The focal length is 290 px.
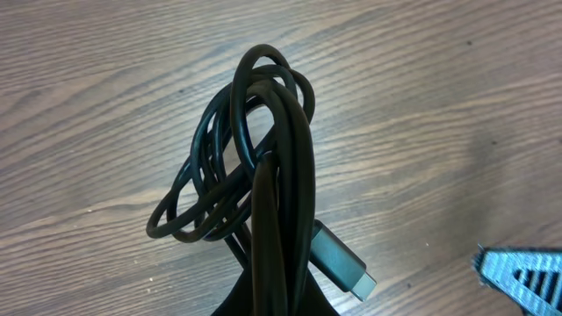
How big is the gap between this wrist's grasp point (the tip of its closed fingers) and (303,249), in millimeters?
26

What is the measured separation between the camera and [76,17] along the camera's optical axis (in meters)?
0.273

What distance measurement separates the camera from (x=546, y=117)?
0.327 m

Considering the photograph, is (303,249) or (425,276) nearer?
(303,249)

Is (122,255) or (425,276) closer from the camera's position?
(122,255)

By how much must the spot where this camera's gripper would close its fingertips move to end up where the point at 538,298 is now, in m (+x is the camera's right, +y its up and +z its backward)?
(0.141, -0.043, -0.060)

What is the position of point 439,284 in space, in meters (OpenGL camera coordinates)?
(0.171, -0.138, -0.308)

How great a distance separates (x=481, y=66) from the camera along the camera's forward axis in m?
0.320

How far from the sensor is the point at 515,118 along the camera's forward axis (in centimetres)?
32.3

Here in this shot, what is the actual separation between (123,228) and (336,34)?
29.1 centimetres

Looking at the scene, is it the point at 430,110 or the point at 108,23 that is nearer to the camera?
the point at 108,23

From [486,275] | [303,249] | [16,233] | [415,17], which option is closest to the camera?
[303,249]

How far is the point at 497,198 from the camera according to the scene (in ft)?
1.042

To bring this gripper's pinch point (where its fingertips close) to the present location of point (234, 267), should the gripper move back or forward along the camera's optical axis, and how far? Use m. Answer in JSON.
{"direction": "forward", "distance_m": 0.189}

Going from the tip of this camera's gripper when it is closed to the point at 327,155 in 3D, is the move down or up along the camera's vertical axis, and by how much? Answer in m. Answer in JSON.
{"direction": "up", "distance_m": 0.036}

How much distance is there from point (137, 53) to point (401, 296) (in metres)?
0.370

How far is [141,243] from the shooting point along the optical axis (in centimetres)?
27.5

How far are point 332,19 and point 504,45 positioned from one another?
203 mm

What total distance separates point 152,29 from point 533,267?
351 mm

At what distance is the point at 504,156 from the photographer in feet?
1.050

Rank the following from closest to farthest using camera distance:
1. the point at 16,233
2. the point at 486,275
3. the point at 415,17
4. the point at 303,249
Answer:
the point at 303,249 < the point at 486,275 < the point at 16,233 < the point at 415,17

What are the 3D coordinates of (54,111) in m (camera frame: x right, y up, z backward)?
(-0.216, 0.044, -0.269)

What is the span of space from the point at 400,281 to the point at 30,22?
17.73 inches

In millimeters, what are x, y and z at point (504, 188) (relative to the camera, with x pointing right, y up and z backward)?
(251, -34, -319)

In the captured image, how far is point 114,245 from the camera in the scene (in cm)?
27.2

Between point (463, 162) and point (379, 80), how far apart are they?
0.131 m

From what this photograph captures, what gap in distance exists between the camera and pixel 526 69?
32.6 cm
